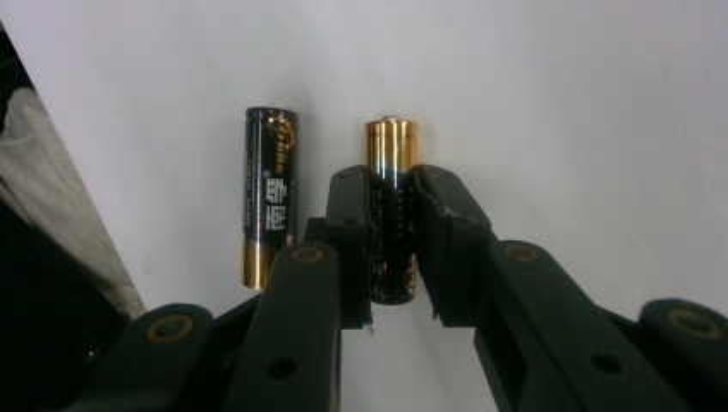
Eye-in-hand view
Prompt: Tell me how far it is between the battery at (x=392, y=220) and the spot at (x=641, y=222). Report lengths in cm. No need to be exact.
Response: Approx. 7 centimeters

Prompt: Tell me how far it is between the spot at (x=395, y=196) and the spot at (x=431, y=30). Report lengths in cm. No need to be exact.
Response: Approx. 5 centimeters

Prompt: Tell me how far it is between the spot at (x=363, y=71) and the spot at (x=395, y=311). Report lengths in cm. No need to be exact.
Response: Approx. 7 centimeters

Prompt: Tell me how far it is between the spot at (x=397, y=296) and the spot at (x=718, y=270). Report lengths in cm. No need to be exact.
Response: Approx. 10 centimeters

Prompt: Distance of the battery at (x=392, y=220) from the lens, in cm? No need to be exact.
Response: Approx. 10 centimeters

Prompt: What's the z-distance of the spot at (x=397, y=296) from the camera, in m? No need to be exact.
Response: Approx. 0.10 meters

